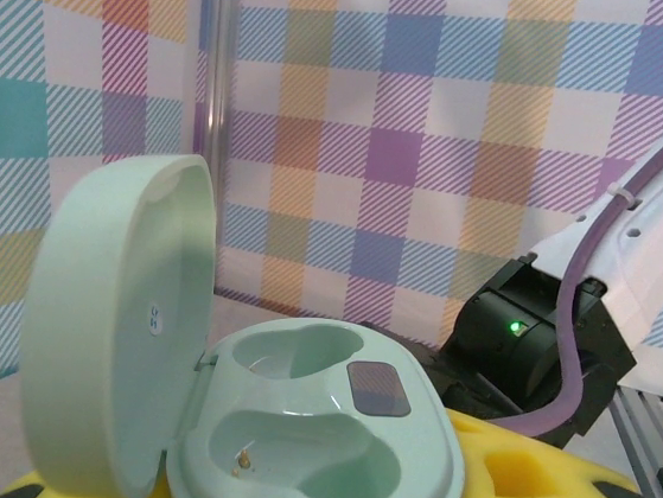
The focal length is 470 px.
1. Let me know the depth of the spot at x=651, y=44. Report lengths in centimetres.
about 65.0 cm
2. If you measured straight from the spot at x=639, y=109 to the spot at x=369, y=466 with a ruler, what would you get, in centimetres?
about 77.2 cm
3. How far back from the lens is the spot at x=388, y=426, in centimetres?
about 6.6 cm
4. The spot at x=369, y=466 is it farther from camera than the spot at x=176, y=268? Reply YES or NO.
NO
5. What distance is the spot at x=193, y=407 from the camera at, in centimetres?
about 7.0 cm
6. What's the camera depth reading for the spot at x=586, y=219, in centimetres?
about 27.2 cm
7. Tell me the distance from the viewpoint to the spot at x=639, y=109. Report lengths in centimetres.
about 66.7 cm
